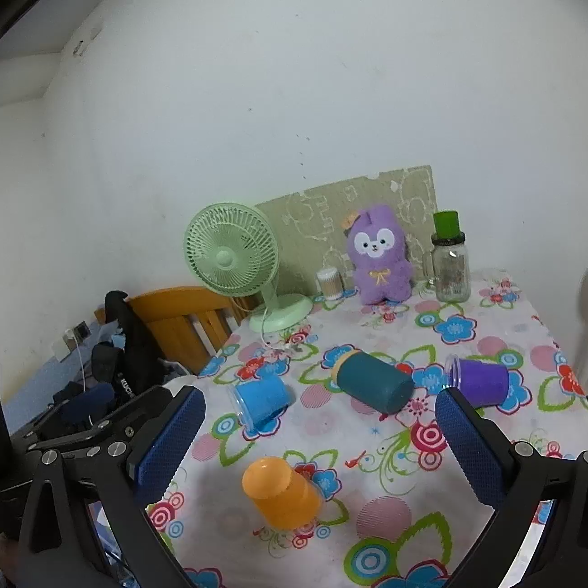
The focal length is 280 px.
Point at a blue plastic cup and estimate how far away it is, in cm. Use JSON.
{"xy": [257, 399], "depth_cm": 38.2}
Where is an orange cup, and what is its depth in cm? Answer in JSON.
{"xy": [285, 497], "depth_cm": 21.4}
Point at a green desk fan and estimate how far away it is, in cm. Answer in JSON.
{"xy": [229, 241], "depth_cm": 53.1}
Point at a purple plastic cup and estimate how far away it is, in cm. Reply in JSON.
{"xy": [483, 382], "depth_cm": 28.2}
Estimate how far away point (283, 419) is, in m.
0.402
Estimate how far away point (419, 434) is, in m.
0.309
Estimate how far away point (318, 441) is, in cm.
34.9
